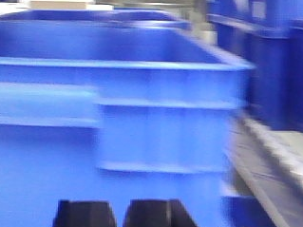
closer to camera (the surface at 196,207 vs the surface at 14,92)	surface at 14,92
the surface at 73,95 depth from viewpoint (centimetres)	32
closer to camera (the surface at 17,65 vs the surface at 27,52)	surface at 17,65
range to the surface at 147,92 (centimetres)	34
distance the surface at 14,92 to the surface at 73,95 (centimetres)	4
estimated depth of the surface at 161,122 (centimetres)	35
